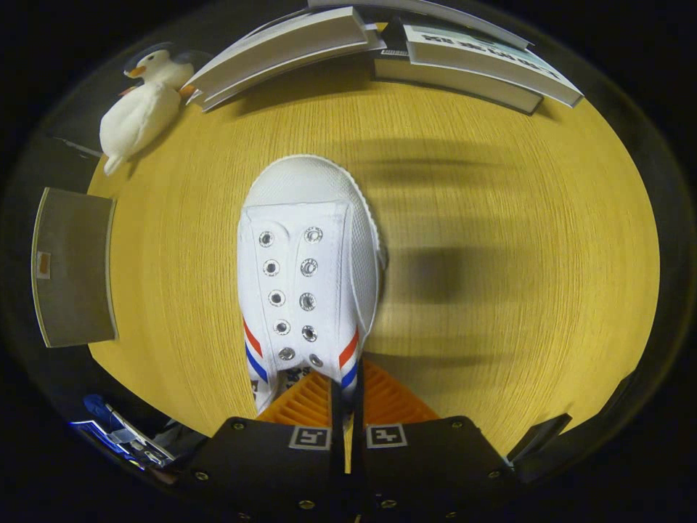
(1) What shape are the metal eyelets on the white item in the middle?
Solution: Round
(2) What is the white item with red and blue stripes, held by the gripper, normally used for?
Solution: Wearing on a foot
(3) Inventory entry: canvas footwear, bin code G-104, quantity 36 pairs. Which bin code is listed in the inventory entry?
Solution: The bin code listed is G-104.
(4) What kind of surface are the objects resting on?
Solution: They are on a light brown tabletop with a wood-grain look.
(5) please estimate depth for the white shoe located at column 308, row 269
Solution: Approximately 4.5 in.
